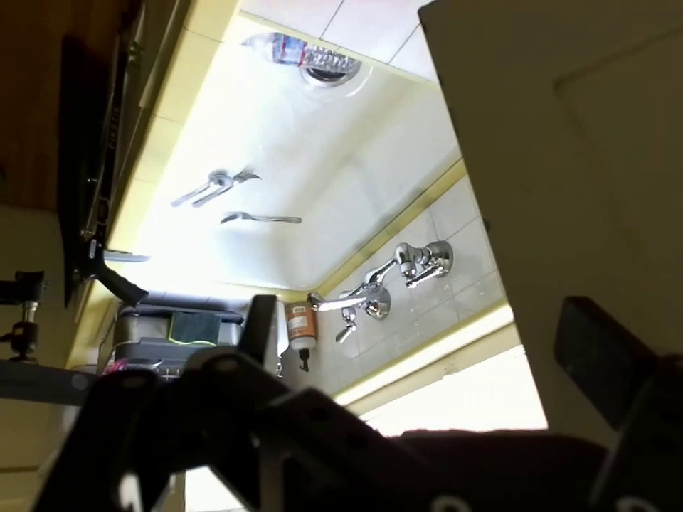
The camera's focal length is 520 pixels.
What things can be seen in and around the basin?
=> There is a clear plastic bottle, some metal utensils, a drain, a wall-mounted faucet and an orange-labelled bottle with a dark tip.
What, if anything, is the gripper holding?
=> Nothing that can be seen
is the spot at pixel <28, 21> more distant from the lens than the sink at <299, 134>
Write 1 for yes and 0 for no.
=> 1
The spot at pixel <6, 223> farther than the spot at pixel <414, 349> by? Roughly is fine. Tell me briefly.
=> 103 centimetres more distance.
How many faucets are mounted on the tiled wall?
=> One
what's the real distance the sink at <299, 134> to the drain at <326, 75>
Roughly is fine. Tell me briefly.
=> About 14 centimetres apart.
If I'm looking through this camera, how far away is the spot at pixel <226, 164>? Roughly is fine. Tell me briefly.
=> About 98 centimetres from the camera.
